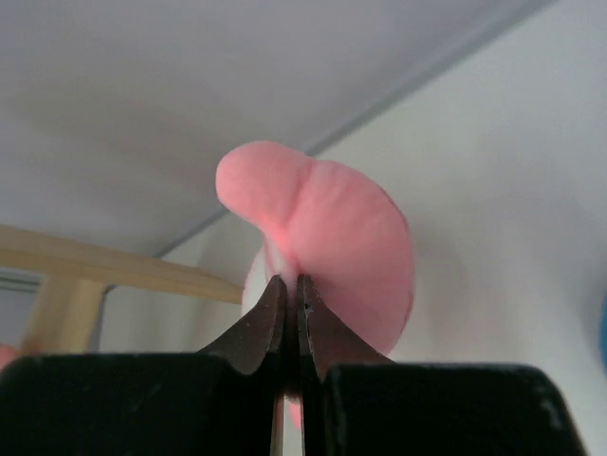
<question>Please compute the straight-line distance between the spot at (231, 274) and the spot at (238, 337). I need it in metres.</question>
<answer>0.508</answer>
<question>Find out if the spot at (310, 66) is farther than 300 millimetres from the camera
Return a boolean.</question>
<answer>true</answer>
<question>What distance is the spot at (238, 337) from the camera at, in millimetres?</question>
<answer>84</answer>
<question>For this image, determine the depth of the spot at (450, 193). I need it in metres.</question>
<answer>0.364</answer>
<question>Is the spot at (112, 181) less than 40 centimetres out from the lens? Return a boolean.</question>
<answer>false</answer>
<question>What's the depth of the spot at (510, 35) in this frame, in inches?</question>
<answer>14.6</answer>
